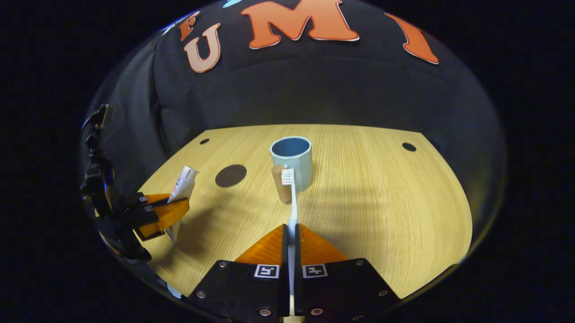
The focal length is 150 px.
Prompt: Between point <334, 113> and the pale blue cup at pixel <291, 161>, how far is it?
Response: 337 mm

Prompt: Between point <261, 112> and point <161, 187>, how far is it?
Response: 492 mm

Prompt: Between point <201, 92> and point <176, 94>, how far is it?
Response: 206 mm

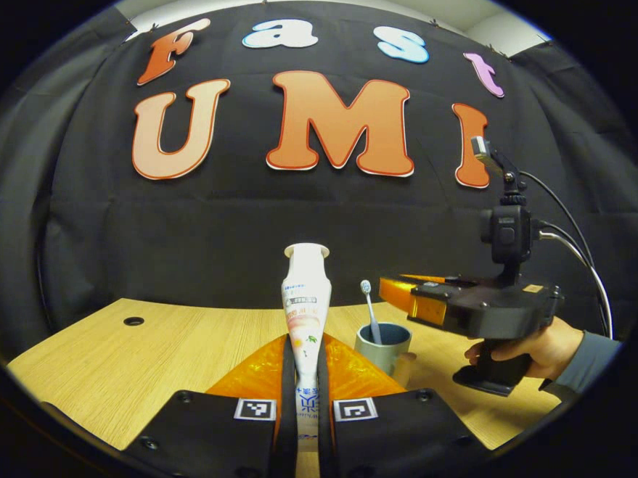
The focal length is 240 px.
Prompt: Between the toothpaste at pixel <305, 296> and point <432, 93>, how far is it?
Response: 801 mm

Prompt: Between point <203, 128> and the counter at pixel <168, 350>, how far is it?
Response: 616 mm

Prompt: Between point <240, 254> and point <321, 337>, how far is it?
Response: 502 mm

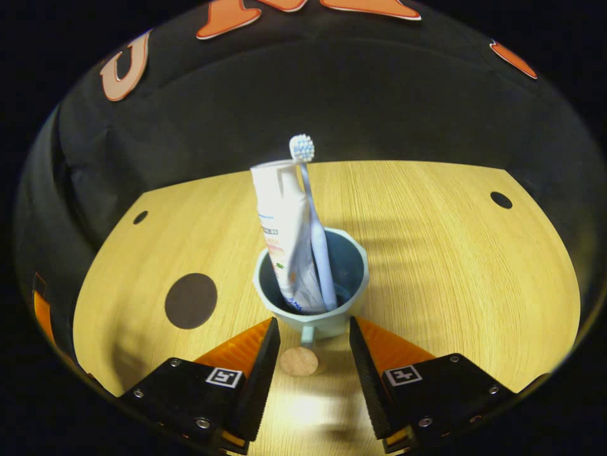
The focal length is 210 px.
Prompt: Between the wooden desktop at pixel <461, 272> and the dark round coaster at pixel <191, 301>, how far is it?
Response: 352 mm

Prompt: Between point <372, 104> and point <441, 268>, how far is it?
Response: 326 mm

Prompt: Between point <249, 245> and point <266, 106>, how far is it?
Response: 299 mm

